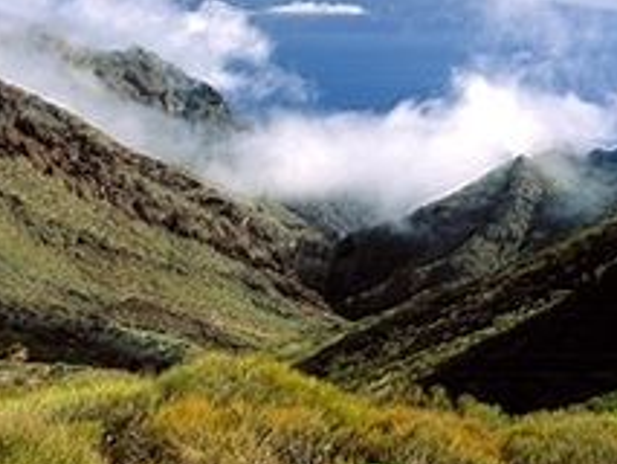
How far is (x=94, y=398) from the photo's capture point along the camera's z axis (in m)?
17.3

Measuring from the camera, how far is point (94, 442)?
14405 millimetres

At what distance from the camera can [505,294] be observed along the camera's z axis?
72.2 m

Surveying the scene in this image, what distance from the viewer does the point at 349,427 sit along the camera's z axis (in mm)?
16503

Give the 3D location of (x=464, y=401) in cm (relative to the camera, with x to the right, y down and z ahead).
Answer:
(260, 279, 2073)

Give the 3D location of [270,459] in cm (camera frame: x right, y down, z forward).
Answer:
(-43, 269, 1505)

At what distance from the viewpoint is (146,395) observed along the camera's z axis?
1677 centimetres

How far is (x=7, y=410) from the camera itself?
15087mm

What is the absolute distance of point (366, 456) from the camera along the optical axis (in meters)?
16.1

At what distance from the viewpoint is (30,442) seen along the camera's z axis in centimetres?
1087

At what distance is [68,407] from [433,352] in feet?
163

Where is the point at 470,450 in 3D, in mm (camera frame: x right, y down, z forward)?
(2047, 2741, 15796)

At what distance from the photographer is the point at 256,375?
18.1m
